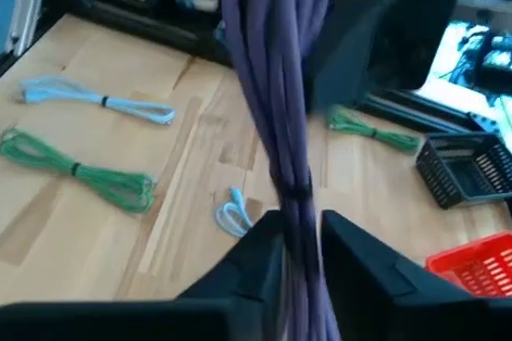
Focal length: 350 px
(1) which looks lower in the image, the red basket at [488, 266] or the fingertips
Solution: the red basket at [488, 266]
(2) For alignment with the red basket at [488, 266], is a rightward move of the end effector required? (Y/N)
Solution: Y
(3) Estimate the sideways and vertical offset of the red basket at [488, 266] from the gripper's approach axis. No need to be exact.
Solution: right: 27 centimetres / down: 22 centimetres
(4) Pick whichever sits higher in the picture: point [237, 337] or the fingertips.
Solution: the fingertips
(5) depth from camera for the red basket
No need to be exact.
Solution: 45 centimetres
